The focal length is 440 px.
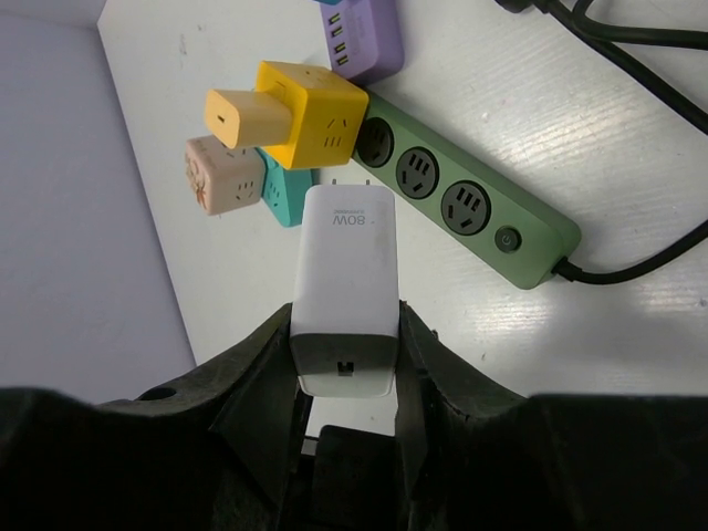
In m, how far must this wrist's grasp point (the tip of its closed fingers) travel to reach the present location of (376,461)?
0.108

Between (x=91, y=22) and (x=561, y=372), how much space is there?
871 mm

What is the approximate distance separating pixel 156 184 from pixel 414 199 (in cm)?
53.1

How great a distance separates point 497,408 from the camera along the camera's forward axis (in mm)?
67

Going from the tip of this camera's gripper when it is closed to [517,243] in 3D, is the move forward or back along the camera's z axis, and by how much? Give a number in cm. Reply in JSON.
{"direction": "forward", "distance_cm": 11.7}

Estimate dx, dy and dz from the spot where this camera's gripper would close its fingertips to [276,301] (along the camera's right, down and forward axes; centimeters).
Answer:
(-9.9, 2.7, 37.2)

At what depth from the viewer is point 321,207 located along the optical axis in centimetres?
14.8

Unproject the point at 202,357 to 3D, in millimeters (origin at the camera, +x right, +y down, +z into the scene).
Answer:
(-261, 154, 707)

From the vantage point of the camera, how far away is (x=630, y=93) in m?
0.236

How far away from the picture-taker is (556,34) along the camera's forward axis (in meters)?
0.254

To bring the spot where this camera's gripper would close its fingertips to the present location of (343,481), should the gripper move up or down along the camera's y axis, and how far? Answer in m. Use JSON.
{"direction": "down", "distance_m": 0.086}

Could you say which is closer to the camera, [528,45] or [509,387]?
[528,45]

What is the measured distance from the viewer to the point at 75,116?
0.692 meters

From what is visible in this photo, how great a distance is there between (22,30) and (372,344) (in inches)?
33.44

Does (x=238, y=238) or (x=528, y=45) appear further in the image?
(x=238, y=238)

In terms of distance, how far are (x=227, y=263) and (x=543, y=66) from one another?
45.0 centimetres

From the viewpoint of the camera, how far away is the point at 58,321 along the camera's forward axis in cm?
62.1

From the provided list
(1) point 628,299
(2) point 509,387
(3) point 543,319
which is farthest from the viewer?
(2) point 509,387

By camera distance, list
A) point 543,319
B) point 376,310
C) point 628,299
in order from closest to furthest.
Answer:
point 376,310
point 628,299
point 543,319

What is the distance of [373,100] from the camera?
0.329 metres

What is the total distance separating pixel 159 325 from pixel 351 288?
2.239 ft

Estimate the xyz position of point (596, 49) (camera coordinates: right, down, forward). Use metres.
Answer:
(0.124, -0.113, 0.227)

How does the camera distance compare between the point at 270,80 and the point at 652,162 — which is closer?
the point at 652,162

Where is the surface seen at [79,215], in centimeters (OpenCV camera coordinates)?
(-44.0, -7.4, 66.7)

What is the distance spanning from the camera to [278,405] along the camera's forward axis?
0.353ft

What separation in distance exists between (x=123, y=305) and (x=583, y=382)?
659 millimetres

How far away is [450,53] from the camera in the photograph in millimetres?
302
